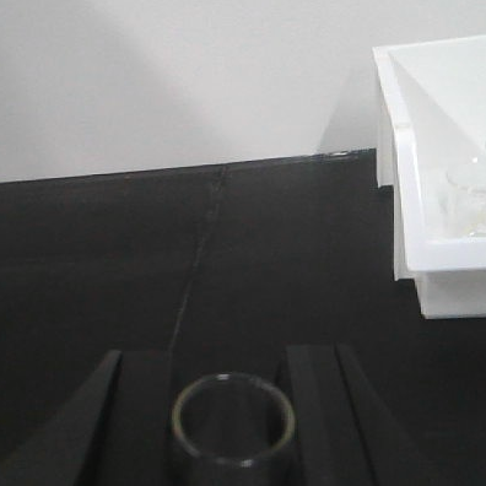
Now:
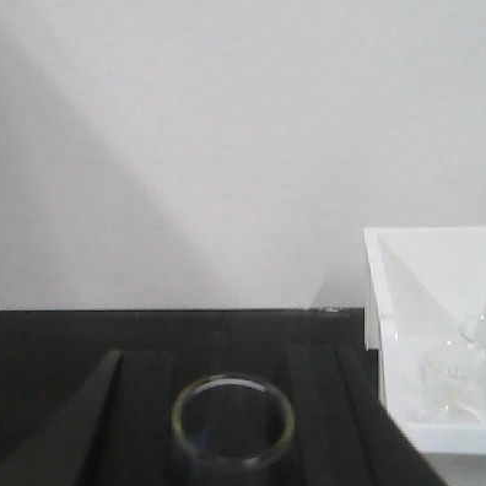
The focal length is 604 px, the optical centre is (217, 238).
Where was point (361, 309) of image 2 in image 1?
[372, 149]
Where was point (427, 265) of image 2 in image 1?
[447, 84]
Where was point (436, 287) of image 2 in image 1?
[457, 110]
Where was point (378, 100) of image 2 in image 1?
out of view
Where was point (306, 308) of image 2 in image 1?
[310, 155]
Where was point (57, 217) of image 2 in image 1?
[24, 73]
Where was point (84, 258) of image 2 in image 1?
[61, 118]
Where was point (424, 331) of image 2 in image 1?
[443, 162]
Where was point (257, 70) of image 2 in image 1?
out of view
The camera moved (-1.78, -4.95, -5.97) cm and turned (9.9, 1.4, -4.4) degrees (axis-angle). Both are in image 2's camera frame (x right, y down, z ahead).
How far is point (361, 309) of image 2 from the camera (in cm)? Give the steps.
In image 1: (372, 149)
Lens distortion: small
Corrected for the turn = (372, 149) rotated by (-9.9, -1.4, 4.4) degrees = (357, 266)
Shift in y = 266 - 309 = -43 px
Pixels from centre = 266 - 238 = 28 px
Depth = (focal length * move down - pixels from centre * move ahead) / shift = (604 * (-4.95) - 28 * (-5.97)) / (-43) = (-2989.8 - (-167.16)) / (-43) = -2822.64 / (-43) = 65.6 cm
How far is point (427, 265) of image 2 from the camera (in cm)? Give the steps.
In image 1: (447, 84)
Lens distortion: small
Corrected for the turn = (447, 84) rotated by (-9.9, -1.4, 4.4) degrees = (431, 209)
Shift in y = 209 - 265 = -56 px
Pixels from centre = 209 - 238 = -29 px
Depth = (focal length * move down - pixels from centre * move ahead) / shift = (604 * (-4.95) - (-29) * (-5.97)) / (-56) = (-2989.8 - 173.13) / (-56) = -3162.93 / (-56) = 56.5 cm
